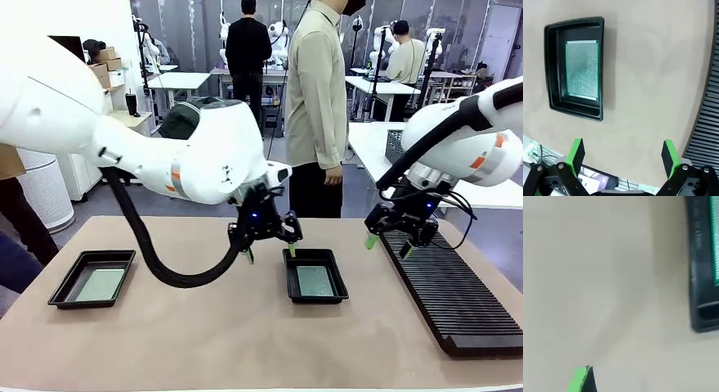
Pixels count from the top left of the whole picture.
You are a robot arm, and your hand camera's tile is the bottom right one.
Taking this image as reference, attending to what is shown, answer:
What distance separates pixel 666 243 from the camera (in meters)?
0.258

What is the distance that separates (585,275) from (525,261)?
5.4cm

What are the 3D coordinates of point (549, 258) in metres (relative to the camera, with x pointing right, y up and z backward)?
(-0.062, 0.030, -0.252)

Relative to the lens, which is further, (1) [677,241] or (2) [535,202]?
(1) [677,241]

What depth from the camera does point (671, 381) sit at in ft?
0.979

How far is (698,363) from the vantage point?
0.969 feet

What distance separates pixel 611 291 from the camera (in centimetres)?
26.5

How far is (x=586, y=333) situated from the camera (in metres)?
0.274

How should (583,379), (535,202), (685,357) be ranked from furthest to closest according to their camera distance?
1. (685,357)
2. (535,202)
3. (583,379)

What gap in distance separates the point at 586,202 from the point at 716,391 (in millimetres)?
238

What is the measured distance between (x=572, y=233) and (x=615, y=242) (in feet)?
0.124

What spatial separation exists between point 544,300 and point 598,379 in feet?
0.306

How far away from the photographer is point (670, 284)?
26.9cm

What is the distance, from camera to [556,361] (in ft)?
0.916

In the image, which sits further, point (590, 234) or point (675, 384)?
point (675, 384)

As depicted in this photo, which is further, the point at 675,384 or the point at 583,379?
the point at 675,384

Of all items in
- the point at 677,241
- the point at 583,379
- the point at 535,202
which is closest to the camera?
the point at 583,379

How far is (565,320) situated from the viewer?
0.269 metres

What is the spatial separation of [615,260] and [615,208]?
4.4cm

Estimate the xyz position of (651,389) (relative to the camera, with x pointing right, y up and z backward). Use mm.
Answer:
(29, -99, -298)

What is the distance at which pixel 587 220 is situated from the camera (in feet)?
0.809

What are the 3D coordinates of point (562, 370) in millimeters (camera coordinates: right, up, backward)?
(-58, -73, -282)
